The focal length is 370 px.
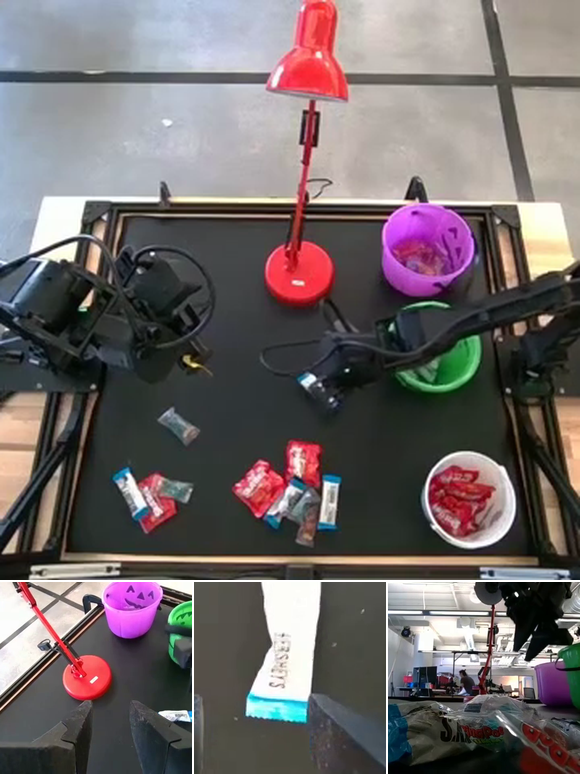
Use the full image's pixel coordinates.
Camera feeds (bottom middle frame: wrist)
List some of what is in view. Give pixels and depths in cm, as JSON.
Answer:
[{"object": "blue-and-white sweet", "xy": [287, 628], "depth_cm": 19.0}]

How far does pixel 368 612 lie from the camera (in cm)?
19.9

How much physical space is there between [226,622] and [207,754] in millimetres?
82

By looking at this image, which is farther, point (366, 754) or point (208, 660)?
point (208, 660)

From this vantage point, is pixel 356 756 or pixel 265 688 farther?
pixel 265 688

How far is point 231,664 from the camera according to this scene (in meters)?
0.217

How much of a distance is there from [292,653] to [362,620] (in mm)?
41

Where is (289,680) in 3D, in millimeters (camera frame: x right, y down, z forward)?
(-1, 1, 193)

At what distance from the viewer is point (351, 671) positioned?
206mm

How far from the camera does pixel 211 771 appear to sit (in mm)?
231

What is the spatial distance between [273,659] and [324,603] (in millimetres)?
42

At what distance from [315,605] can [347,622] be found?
0.022 meters

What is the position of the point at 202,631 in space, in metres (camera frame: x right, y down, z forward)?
(-0.053, -0.028, 0.217)

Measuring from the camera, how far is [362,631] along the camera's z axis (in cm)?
20.1

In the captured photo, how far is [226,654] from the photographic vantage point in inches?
8.53

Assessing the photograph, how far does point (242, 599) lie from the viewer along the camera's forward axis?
0.686 feet

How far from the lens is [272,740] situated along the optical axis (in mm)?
220
